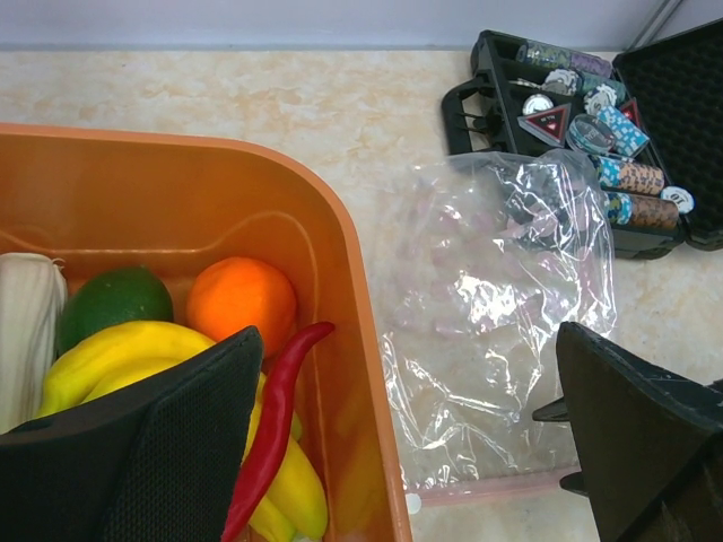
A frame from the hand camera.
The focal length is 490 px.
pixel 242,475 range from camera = 26.9 centimetres
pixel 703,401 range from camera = 8.1 centimetres
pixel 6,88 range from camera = 49.7 centimetres
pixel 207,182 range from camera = 31.8 centimetres
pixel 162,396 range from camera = 9.4 centimetres
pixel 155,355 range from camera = 28.8 centimetres
